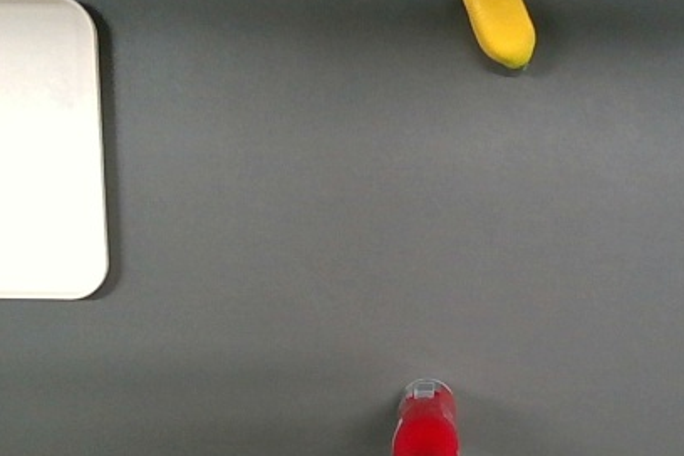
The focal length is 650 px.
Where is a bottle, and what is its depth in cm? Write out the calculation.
Position in the image: (423, 440)
Edge pixels: (393, 446), (458, 446)
Apparent size = 458 - 393 = 65 px
Physical size ~ 5.2 cm
Depth = focal length * physical size / apparent size = 650 * 5.2 / 65 = 52.0 cm
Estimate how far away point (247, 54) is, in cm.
56.7
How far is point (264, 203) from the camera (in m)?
0.58
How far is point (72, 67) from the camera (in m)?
0.57
